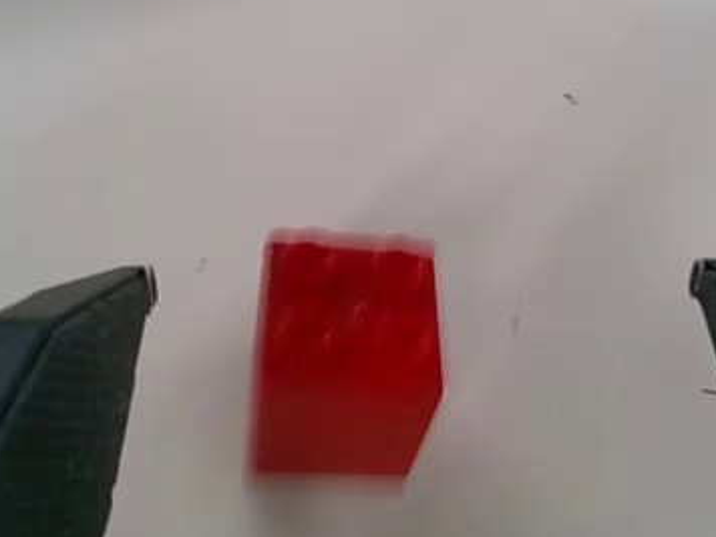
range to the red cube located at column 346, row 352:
13.4 cm
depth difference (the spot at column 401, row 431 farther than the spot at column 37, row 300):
5.5 cm
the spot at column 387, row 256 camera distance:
14.6 cm
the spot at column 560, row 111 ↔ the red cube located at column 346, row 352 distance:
14.4 cm
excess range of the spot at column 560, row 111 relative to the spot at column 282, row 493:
9.0 cm
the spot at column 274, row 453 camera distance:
14.9 cm
